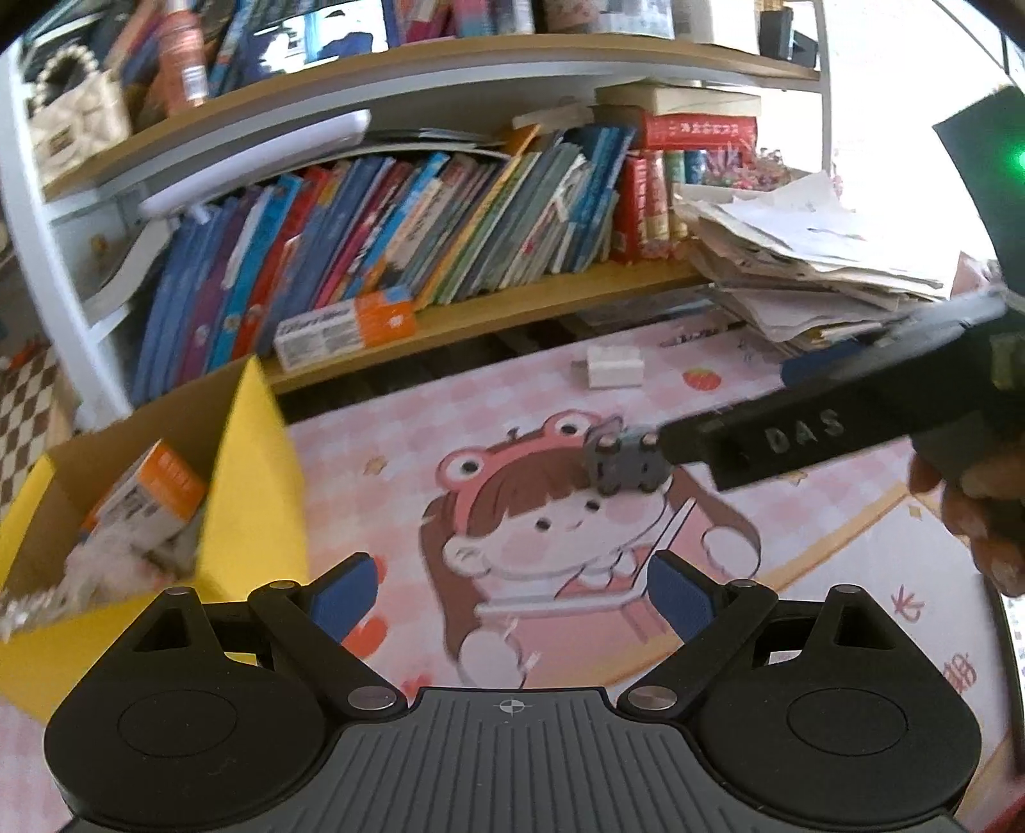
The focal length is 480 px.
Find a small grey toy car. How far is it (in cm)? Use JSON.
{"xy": [624, 458], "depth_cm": 31.3}
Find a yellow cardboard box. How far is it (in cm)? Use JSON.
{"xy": [208, 414], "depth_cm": 31.8}
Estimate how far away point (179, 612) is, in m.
0.074
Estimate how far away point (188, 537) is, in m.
0.274
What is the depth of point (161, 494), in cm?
25.9
